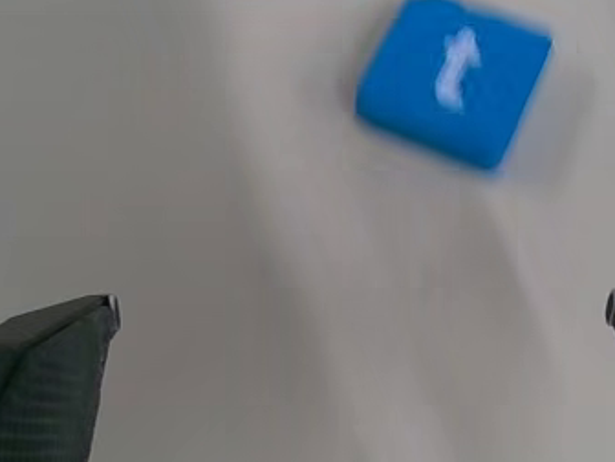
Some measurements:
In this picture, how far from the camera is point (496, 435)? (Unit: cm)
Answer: Somewhere near 14.3cm.
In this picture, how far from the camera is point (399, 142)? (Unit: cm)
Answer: Somewhere near 16.9cm.
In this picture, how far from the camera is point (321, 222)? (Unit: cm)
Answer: Somewhere near 16.4cm.
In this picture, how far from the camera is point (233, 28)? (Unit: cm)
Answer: Somewhere near 18.5cm.
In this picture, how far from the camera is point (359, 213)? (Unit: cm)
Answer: Somewhere near 16.5cm.
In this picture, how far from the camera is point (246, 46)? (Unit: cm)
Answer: Somewhere near 18.3cm.
